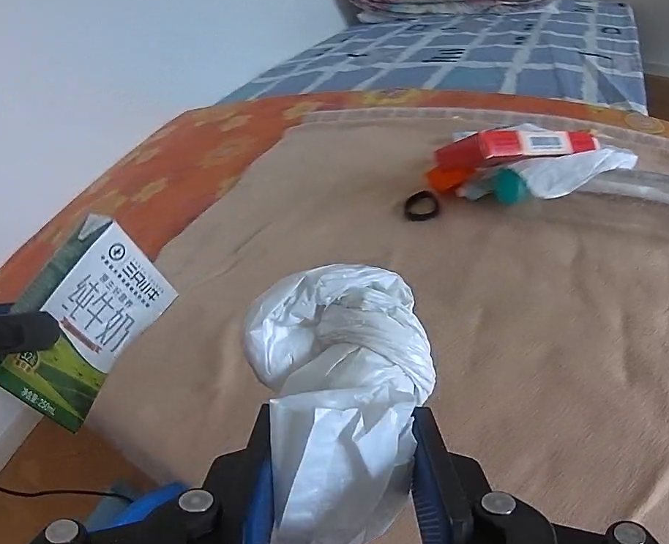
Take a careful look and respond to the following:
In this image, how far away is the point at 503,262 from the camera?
1.133 feet

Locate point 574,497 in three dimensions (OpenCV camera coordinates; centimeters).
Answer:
(13.5, 12.5, 20.2)

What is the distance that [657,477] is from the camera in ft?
0.620

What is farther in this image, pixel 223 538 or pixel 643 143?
pixel 643 143

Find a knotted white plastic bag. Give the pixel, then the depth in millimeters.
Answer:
(343, 367), 121 millimeters

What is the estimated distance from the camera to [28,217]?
0.775 m

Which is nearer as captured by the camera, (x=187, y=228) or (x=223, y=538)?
(x=223, y=538)

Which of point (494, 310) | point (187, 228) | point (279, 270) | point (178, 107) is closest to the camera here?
point (494, 310)

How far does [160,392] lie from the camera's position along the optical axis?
13.56 inches

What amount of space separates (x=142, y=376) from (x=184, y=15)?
3.269ft

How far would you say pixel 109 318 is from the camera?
0.221 meters

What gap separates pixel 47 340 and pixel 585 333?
331 mm

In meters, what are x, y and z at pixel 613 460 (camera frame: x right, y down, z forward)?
(0.163, 0.108, 0.208)

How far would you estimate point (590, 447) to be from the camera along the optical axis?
0.719 ft

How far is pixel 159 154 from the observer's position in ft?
2.745

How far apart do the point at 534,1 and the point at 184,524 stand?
1.540 metres

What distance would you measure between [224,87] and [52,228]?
61.2 centimetres

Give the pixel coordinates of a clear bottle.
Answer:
(639, 191)

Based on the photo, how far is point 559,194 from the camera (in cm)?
31.5
